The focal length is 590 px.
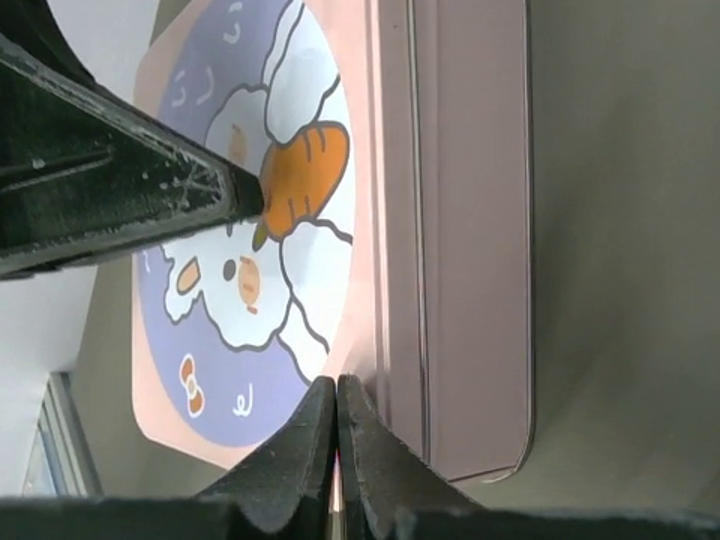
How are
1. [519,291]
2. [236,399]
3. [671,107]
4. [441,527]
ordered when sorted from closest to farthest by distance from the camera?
[441,527]
[671,107]
[519,291]
[236,399]

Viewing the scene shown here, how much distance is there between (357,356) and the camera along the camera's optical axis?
0.15m

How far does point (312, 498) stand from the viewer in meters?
0.07

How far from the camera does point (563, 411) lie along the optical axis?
0.564 feet

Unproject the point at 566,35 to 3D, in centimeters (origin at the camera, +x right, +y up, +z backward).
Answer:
(6.2, 7.1, -18.2)

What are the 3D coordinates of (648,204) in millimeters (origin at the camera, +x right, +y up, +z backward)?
(77, 17, -158)

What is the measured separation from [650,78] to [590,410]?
92 millimetres

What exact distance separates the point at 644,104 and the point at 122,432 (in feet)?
1.42

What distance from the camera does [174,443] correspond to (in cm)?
23.3

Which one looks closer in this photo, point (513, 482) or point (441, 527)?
point (441, 527)

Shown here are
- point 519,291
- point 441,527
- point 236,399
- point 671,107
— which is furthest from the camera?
point 236,399

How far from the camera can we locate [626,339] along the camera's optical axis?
160 mm

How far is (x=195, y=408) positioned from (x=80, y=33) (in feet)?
1.30

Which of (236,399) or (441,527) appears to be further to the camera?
(236,399)

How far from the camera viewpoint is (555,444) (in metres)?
0.17

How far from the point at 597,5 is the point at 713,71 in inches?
1.64

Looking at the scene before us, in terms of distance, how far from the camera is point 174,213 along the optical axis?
0.16m

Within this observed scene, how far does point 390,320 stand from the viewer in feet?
0.48

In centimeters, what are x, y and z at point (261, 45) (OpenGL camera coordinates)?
(-3.2, 7.2, -19.3)

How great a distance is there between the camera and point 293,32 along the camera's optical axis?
0.18 m

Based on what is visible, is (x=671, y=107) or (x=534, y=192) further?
(x=534, y=192)

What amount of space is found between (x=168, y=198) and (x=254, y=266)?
44mm

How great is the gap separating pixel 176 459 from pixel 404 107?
30.7 cm
